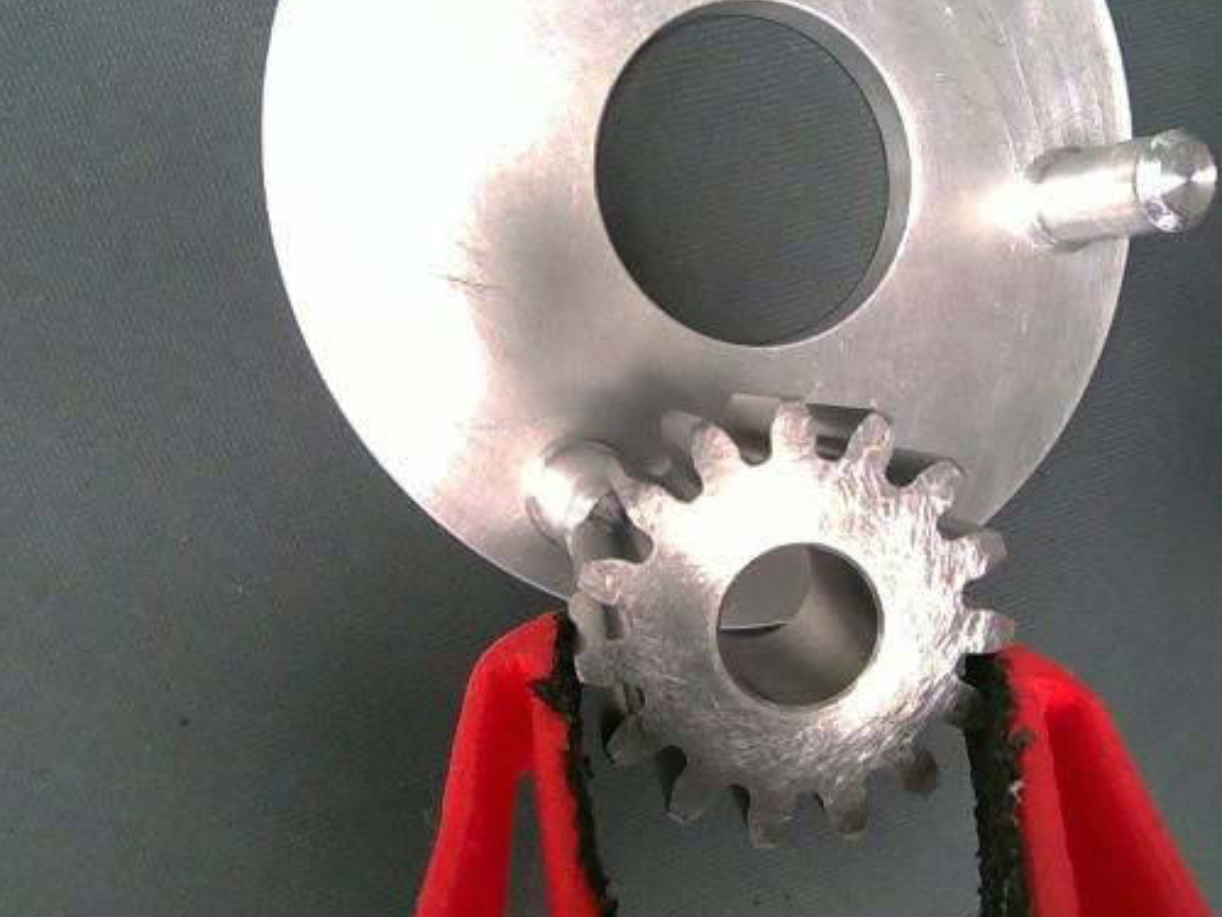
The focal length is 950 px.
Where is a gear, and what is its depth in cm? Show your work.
Position in the image: (822, 497)
Opposite edges: (578, 648), (963, 601)
Apparent size = sqrt((963 - 578)**2 + (648 - 601)**2) = 388 px
True size ~ 3.6 cm
Depth = focal length * true size / apparent size = 950 * 3.6 / 388 = 8.8 cm
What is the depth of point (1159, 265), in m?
0.170
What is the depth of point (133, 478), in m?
0.121
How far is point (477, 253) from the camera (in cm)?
12.7
